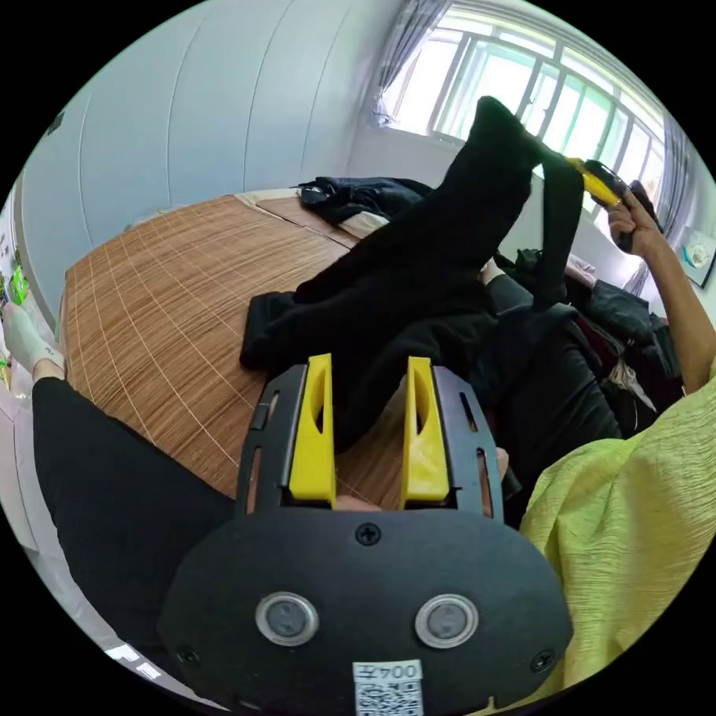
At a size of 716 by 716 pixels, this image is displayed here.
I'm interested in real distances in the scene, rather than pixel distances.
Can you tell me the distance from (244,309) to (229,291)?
0.277ft

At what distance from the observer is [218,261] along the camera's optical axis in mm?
548

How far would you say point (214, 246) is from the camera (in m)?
0.595

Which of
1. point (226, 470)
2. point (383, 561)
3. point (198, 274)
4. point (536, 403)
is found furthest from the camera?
point (198, 274)

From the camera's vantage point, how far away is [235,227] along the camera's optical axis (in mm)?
703

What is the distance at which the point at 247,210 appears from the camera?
0.820 metres

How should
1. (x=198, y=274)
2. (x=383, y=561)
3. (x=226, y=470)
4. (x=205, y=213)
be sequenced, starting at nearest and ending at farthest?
(x=383, y=561)
(x=226, y=470)
(x=198, y=274)
(x=205, y=213)

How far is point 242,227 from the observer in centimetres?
70.7

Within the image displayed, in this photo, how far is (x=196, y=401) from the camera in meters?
0.303

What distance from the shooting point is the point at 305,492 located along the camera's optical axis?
6.1 centimetres

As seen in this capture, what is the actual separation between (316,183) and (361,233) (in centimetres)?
78.8

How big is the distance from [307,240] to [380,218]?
30.7 cm

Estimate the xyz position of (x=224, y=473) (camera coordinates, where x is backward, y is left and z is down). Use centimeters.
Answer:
(-25.6, 18.9, 16.0)

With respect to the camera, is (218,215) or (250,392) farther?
(218,215)

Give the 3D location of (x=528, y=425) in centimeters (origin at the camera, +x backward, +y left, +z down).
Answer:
(-33.4, -32.1, 12.7)

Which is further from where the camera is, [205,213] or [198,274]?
[205,213]

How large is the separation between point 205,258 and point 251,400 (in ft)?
1.682

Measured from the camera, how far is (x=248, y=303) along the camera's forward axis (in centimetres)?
46.9

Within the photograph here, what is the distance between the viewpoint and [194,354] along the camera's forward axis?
1.164 ft

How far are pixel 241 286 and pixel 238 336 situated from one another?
0.172 meters

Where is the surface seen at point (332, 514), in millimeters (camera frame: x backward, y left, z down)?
(-49, 7, 41)

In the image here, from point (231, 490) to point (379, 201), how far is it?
1278 millimetres

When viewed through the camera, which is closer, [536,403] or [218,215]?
[536,403]
